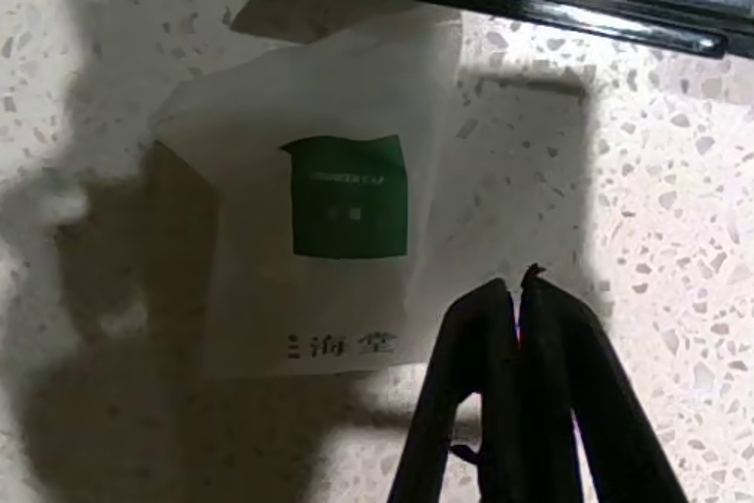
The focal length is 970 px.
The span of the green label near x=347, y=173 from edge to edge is 2.6 cm.
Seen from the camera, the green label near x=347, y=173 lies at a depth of 20.9 cm.
